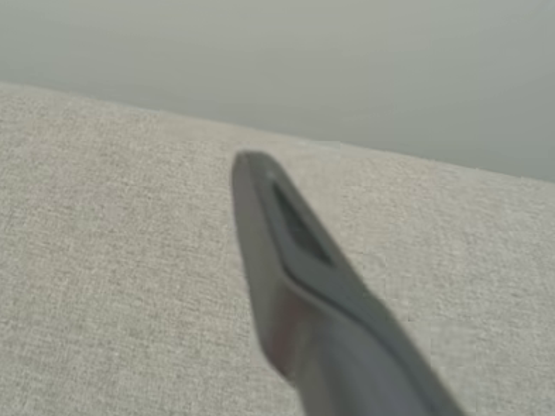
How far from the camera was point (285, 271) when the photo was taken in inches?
3.50

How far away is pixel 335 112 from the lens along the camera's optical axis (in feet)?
2.206

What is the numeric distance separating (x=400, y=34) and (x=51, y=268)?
41.1 cm

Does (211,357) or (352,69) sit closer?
(211,357)

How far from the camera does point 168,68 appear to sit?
64.5 cm

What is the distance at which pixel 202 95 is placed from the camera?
0.664 m

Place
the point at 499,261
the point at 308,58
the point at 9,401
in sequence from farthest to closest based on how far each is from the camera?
the point at 308,58
the point at 499,261
the point at 9,401

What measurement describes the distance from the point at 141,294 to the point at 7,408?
0.079 meters

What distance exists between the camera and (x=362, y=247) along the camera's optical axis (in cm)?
37.8

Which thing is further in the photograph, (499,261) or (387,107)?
(387,107)

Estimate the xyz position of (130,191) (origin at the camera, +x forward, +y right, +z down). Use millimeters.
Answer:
(361, -74, -7)

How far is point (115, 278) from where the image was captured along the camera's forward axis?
1.020 feet

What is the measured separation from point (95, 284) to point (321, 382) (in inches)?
9.37

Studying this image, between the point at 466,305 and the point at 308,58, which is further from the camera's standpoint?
the point at 308,58

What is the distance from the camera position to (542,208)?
45.9 cm

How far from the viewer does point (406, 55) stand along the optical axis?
631 millimetres

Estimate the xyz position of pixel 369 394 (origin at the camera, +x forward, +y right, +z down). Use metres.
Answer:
(0.077, 0.008, 0.018)

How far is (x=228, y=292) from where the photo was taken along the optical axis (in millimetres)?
325

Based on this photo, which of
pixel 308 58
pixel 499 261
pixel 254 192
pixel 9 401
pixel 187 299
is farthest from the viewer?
pixel 308 58

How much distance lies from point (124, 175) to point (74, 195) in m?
0.034

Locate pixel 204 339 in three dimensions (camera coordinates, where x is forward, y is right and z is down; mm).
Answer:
(303, -31, 55)

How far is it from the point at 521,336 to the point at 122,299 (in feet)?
0.586

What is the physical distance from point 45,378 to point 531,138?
53.4cm
